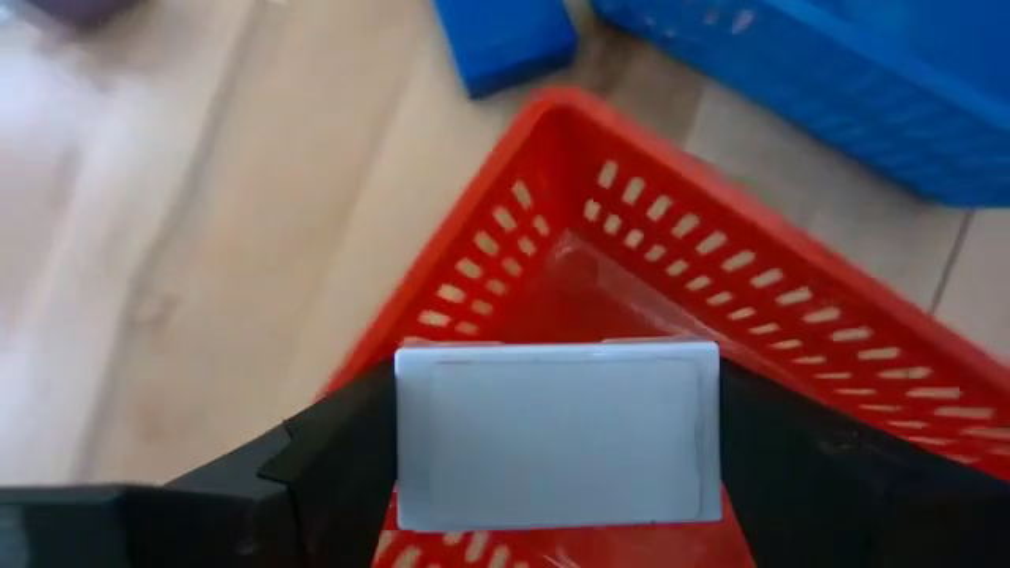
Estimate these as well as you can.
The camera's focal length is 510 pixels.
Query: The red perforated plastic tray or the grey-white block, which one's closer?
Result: grey-white block
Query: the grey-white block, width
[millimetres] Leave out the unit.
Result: 32
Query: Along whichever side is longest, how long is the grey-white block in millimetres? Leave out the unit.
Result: 57
